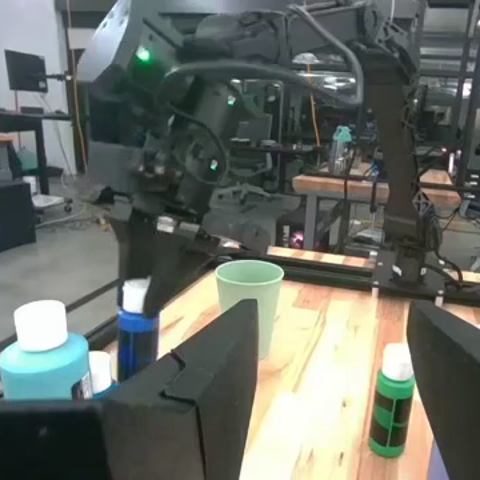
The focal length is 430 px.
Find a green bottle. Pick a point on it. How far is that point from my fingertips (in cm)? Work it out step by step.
Where the fingertips would meet: pixel (345, 320), depth ≈ 11.0 cm
Green bottle: pixel (396, 380), depth ≈ 36.9 cm
Forward = object depth − fingertip depth = 36.9 − 11.0 = 25.9 cm
Right of the fingertips ≈ 6.8 cm
Down from the fingertips ≈ 9.7 cm
Total distance = √(forward² + right² + down²) = √(25.9² + 6.8² + 9.7²) = 28.5 cm
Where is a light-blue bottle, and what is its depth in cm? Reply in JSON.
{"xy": [43, 364], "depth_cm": 25.5}
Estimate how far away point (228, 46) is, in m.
0.362
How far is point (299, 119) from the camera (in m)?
4.291
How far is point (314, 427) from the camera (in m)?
0.417
